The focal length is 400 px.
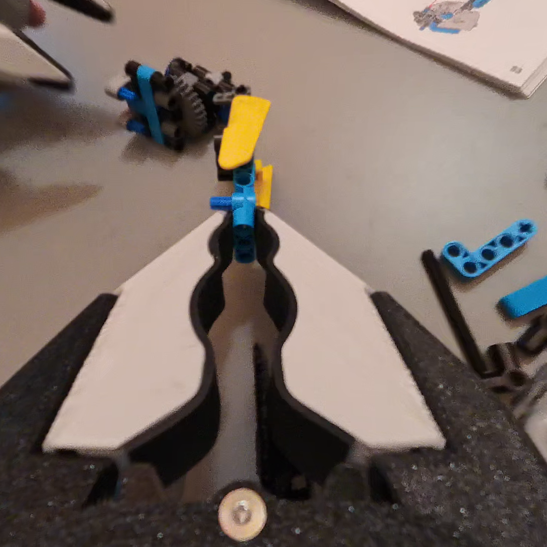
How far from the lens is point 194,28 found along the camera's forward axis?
219mm

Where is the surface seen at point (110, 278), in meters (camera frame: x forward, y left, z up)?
(0.185, 0.078, -0.002)

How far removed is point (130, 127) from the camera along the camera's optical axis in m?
0.19

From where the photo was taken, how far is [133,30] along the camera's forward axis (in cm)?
22.8

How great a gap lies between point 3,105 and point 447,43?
0.812ft

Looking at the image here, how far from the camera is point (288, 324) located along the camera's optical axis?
9.2cm

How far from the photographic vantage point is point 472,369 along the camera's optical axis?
5.83 inches

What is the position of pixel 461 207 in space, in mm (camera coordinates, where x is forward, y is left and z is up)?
(167, -74, 28)

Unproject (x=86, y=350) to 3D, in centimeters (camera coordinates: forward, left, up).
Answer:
(7.9, 3.8, -1.5)

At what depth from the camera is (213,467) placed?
155 mm

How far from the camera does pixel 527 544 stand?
0.06 meters

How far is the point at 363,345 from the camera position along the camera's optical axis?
0.274 feet

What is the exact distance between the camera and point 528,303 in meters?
0.14
